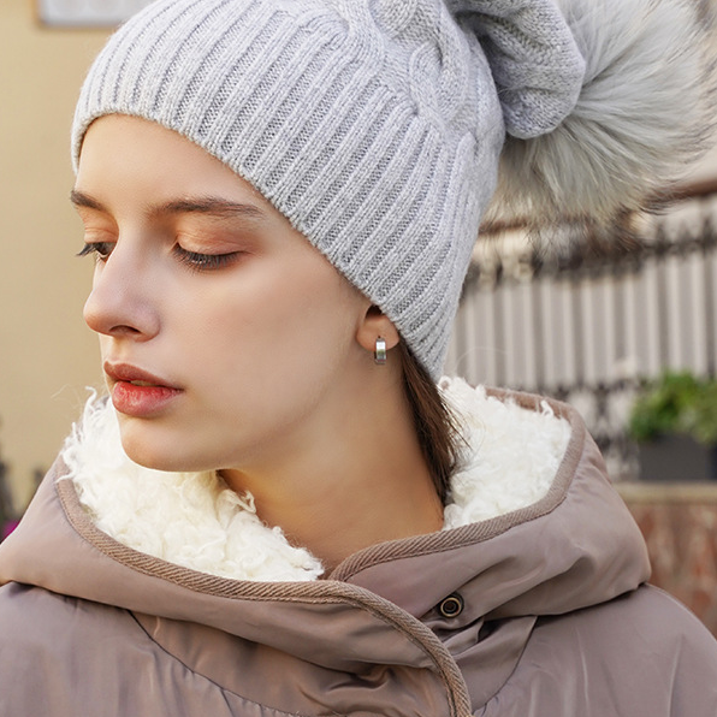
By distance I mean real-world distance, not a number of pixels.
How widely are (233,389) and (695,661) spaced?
0.69 meters

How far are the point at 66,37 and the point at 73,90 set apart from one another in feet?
1.37

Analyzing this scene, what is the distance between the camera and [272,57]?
64.7 inches

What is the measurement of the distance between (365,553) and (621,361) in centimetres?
546

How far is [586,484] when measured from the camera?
189cm

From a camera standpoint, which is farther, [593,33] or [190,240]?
[593,33]

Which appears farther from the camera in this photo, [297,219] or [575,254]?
[575,254]

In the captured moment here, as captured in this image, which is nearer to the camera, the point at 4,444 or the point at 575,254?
the point at 575,254

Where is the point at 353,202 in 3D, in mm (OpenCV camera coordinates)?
(-6, -175, 1687)

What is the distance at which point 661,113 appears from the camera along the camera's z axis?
2.00 meters

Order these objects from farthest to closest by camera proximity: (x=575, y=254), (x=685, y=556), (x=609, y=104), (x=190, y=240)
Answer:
(x=575, y=254), (x=685, y=556), (x=609, y=104), (x=190, y=240)

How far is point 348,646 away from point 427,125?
0.61 m

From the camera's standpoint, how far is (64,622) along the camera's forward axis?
162cm

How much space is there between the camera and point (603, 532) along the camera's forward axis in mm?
1831

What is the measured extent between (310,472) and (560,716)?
0.39 m

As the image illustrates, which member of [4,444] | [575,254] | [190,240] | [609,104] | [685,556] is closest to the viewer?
[190,240]

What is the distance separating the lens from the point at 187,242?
1586 mm

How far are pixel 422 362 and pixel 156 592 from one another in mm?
451

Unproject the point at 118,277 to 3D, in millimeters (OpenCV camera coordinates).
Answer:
(-253, -85, 1578)

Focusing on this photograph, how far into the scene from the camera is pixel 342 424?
69.1 inches

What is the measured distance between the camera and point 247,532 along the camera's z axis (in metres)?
1.70

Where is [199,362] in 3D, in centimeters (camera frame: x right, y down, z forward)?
(-17, 0, 157)

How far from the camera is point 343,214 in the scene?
167cm
